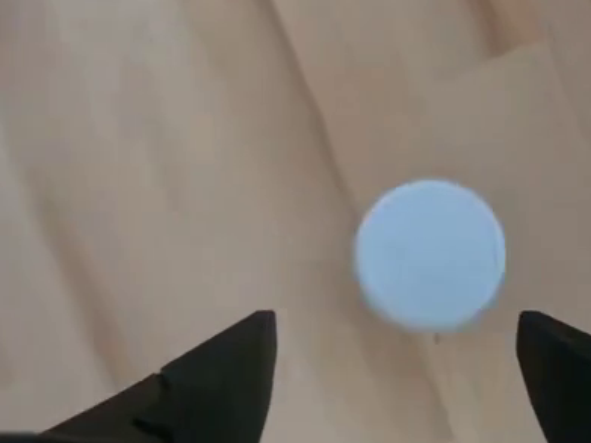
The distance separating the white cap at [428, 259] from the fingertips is 0.02 m.
